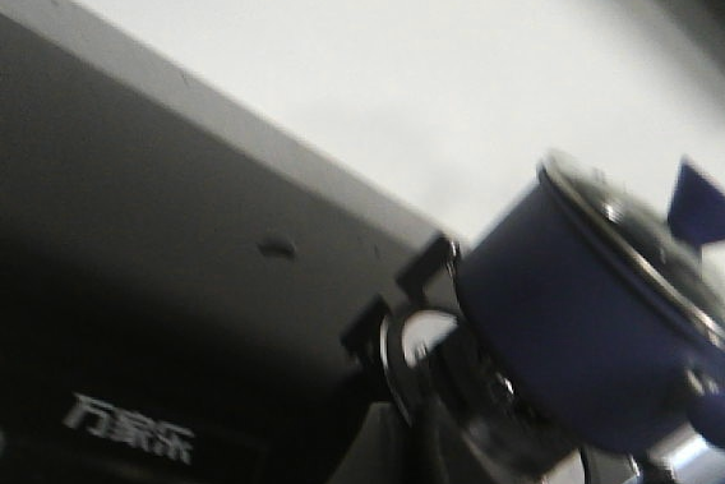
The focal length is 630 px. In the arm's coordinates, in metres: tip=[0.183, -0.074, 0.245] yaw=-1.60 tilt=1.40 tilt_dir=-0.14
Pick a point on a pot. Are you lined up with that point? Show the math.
Pot: at (591, 295)
Where the gripper would land if lowered straight down: below the image
Offset right in the image: about 0.112 m
Offset up in the image: about 0.158 m
Image right, in the arm's axes = (cos(yaw), sin(yaw)) = (cos(-1.60), sin(-1.60)) = (-0.029, -1.000)
Image up, in the arm's axes = (-sin(yaw), cos(yaw)) = (1.000, -0.029)
Move = offset right * image right + offset up * image up = 0.112 * (-0.029, -1.000) + 0.158 * (1.000, -0.029) = (0.155, -0.117) m
Target = tip + move = (0.183, -0.074) + (0.155, -0.117) = (0.338, -0.191) m
Length of the move = sqrt(0.155^2 + (-0.117)^2) = 0.194 m
Lined up (within 0.02 m)? 0.194 >= 0.02, so no
